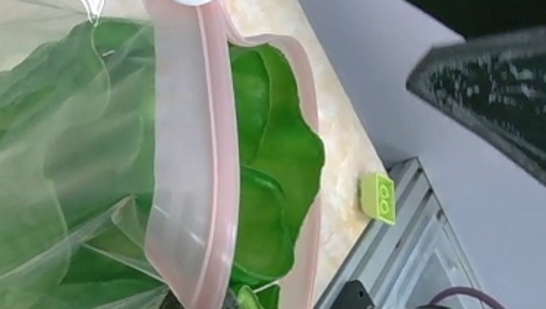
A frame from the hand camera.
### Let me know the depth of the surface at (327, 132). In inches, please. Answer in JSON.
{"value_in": 25.6}

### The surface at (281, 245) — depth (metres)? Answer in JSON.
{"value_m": 0.199}

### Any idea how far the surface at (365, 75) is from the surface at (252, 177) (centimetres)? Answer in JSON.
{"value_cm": 58.3}

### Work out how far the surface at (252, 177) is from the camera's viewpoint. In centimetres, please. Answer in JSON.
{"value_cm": 19.3}

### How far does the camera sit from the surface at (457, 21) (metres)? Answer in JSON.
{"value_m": 0.234}

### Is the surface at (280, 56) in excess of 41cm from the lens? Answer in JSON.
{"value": false}

